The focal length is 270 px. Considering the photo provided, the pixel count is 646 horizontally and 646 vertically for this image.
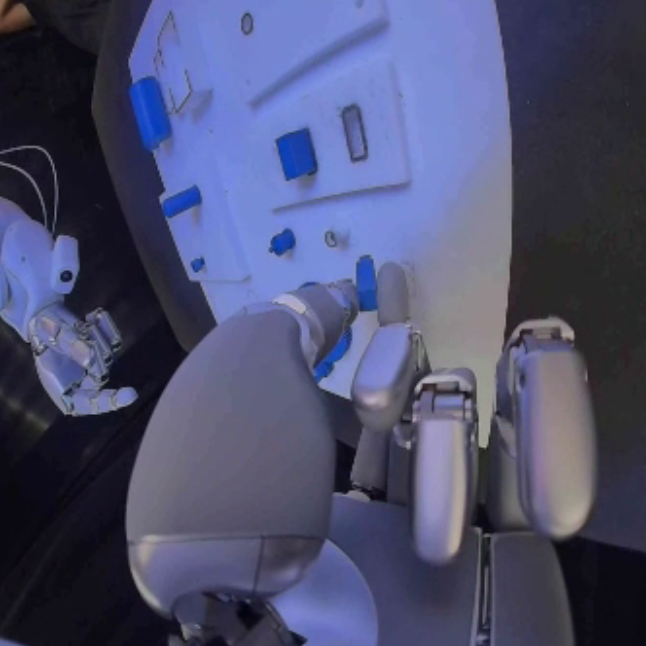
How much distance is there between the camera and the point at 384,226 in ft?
0.52

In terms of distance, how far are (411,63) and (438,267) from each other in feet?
0.30

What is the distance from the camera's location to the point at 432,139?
0.378 feet

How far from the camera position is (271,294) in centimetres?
27.3

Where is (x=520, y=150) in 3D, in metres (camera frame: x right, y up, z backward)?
(0.088, 0.065, -0.092)

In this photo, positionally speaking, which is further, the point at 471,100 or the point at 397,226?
the point at 397,226

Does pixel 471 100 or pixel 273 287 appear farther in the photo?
pixel 273 287

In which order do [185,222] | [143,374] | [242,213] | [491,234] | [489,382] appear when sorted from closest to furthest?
[491,234], [489,382], [242,213], [185,222], [143,374]

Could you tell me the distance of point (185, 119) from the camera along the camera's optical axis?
22.8 centimetres

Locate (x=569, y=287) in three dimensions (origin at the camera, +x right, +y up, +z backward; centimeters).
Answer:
(12.3, 1.7, -9.9)

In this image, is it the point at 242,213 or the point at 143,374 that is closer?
the point at 242,213

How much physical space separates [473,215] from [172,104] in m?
0.28

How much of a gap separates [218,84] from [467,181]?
20.0 centimetres

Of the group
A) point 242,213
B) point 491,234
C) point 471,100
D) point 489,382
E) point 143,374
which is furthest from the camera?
point 143,374

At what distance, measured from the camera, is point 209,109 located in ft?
0.66

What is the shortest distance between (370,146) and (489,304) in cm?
9.6

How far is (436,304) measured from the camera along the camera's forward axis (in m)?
0.16

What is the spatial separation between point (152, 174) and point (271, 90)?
0.30 meters

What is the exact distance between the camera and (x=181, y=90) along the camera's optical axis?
18.3 centimetres

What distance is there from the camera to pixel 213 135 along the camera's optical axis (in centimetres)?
21.4

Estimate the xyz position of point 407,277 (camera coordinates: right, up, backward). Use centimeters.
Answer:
(5.2, 2.3, -15.9)

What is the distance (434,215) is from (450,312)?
4.9cm

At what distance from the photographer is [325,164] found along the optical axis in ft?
0.51
